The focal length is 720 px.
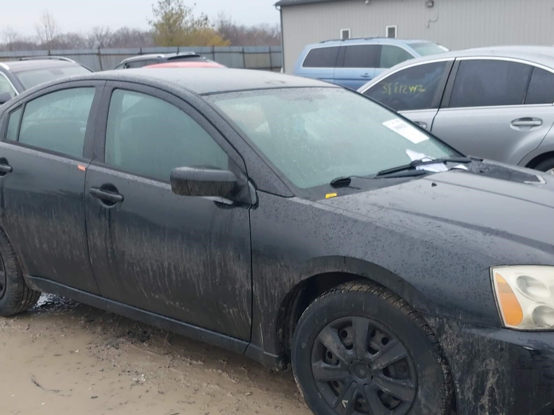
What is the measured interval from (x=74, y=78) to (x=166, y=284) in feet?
5.17

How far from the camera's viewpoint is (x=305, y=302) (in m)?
3.33

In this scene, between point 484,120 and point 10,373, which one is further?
point 484,120

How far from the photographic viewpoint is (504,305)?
2659 millimetres

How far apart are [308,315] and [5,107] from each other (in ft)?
9.38

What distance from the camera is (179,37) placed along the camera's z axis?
38.2m

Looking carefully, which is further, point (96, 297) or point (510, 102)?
point (510, 102)

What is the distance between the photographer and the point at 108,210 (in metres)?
3.96

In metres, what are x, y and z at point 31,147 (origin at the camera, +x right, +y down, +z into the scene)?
(-1.52, -0.37, 4.54)

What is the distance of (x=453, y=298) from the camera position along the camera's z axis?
2.74m

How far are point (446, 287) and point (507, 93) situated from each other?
12.7 feet

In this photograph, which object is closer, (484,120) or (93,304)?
(93,304)

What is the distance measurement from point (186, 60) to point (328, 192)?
479 inches

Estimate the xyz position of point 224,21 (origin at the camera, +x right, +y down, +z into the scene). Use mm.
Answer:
(-3910, -13949, 55216)

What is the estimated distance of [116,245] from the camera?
12.9 ft

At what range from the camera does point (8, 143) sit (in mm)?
4697

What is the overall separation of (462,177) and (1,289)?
10.3 feet

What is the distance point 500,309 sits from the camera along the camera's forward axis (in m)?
2.66

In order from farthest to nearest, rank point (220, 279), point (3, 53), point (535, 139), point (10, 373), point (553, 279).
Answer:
point (3, 53) > point (535, 139) > point (10, 373) > point (220, 279) > point (553, 279)

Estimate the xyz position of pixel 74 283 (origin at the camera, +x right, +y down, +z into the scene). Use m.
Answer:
(-1.21, 0.46, 4.32)

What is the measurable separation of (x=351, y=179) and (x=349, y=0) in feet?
90.4

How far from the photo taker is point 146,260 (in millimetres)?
3792

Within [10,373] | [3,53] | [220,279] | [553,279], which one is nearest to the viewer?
[553,279]
